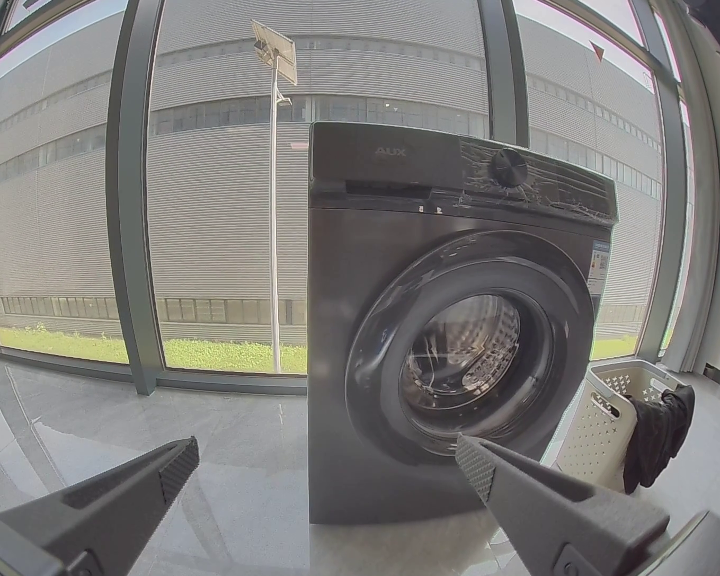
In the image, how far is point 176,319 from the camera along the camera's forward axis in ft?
3.342

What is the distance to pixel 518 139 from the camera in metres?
0.897

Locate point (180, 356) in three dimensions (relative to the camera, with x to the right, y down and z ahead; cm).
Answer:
(-80.5, 30.9, 105.8)

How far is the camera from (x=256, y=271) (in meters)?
1.026

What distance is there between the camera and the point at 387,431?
1.452ft

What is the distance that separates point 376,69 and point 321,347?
3.499 feet

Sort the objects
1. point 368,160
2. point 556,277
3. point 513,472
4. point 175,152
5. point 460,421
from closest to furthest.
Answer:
point 513,472, point 368,160, point 556,277, point 460,421, point 175,152

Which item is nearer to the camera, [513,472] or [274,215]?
[513,472]

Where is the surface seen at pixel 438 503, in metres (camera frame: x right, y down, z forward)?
(0.208, 0.514, 0.548)

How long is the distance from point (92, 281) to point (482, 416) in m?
1.564

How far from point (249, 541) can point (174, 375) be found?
0.847 metres

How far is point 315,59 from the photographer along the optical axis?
0.870 meters

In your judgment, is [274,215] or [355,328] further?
[274,215]

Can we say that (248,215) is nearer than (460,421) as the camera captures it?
No

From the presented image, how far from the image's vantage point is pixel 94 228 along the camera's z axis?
86.5 centimetres

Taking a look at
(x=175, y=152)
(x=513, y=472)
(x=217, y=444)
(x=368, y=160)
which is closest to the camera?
(x=513, y=472)

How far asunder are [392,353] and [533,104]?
1.249 m

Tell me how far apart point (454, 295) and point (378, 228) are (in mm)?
151

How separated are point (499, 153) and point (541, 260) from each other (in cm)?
17.6

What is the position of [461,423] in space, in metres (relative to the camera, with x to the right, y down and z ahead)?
(0.216, 0.274, 0.520)

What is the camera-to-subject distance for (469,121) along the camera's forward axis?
1.002m

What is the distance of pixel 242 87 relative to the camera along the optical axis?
0.860 metres

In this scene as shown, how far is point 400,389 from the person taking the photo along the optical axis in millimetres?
441
